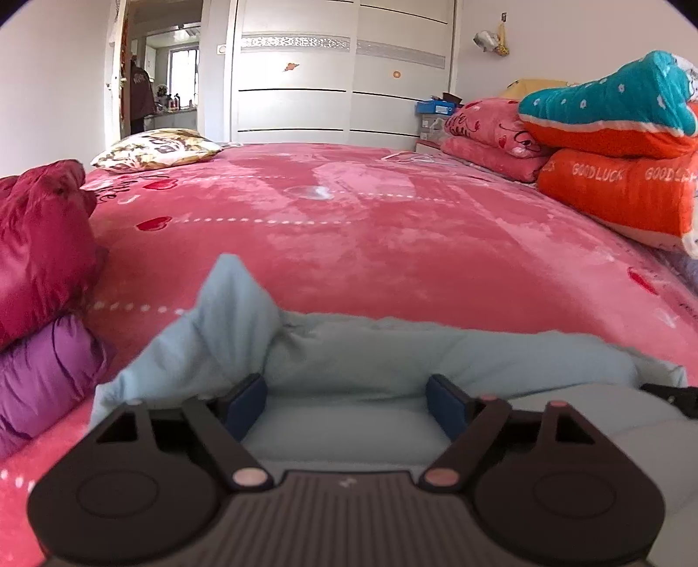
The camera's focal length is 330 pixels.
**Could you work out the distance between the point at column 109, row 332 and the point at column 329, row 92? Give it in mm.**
2205 mm

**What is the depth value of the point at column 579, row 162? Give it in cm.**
61.8 cm

